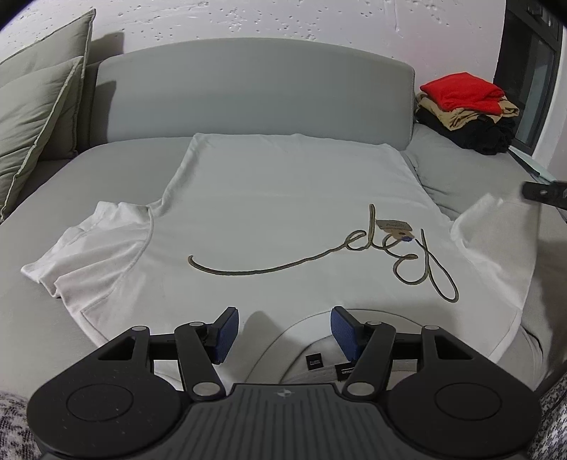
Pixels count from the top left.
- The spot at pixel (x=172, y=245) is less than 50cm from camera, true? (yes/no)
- yes
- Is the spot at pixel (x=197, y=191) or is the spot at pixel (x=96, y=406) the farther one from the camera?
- the spot at pixel (x=197, y=191)
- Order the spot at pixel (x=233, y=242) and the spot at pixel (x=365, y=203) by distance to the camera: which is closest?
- the spot at pixel (x=233, y=242)
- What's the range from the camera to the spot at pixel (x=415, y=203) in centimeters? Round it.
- 38cm
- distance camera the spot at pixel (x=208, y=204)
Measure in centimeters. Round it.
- 32cm
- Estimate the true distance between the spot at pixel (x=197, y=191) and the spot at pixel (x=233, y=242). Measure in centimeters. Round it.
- 13cm
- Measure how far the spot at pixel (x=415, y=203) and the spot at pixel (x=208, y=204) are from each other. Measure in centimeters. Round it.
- 31cm
